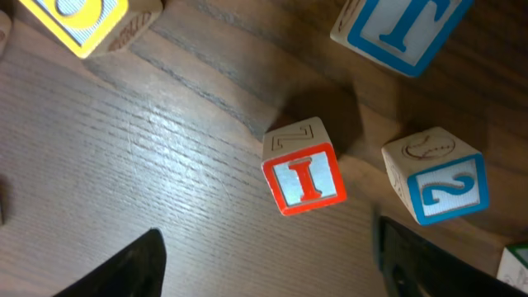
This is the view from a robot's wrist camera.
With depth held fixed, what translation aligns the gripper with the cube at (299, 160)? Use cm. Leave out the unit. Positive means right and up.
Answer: [1.6, 2.1]
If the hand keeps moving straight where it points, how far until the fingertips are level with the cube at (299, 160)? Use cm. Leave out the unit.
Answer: 2.5
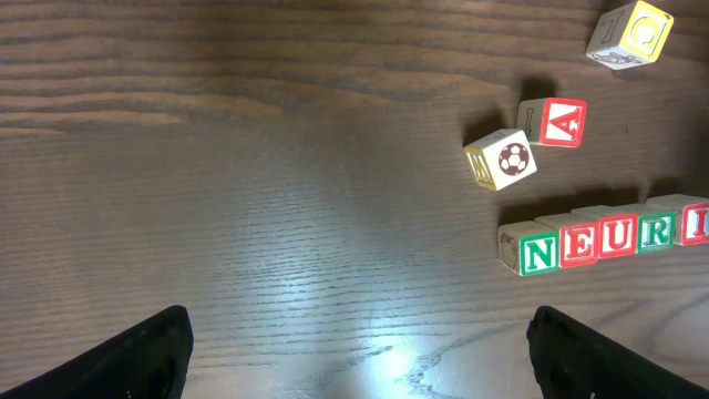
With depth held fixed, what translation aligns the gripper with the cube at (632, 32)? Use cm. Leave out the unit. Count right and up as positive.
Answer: [17.6, 6.8]
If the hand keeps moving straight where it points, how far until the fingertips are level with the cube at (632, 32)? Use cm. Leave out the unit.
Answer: 18.0
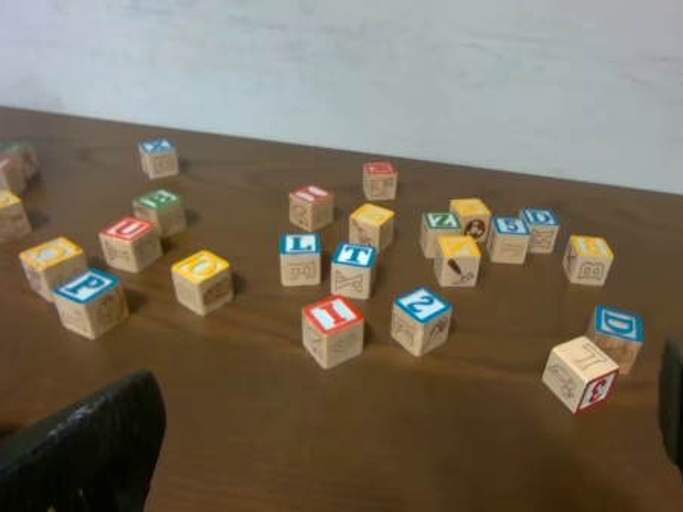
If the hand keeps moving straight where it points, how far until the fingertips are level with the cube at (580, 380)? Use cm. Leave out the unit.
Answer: 16.1
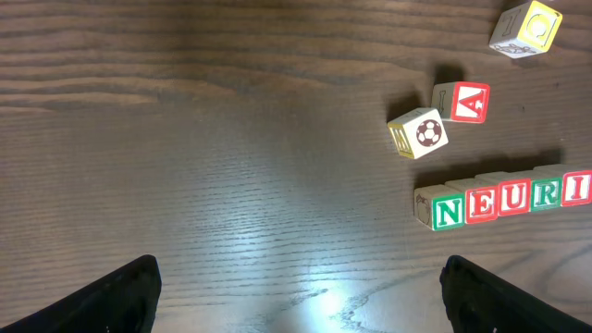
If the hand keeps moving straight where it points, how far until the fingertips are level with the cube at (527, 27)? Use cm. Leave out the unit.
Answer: 18.1
